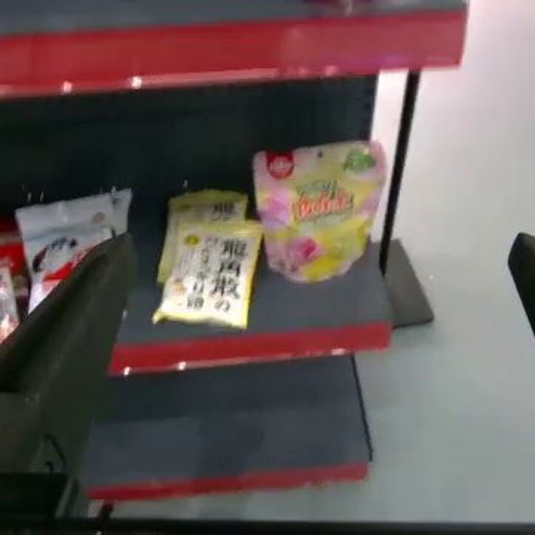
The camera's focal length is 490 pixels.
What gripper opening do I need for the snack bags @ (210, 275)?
0.117 m
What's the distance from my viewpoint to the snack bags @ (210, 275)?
0.715 m
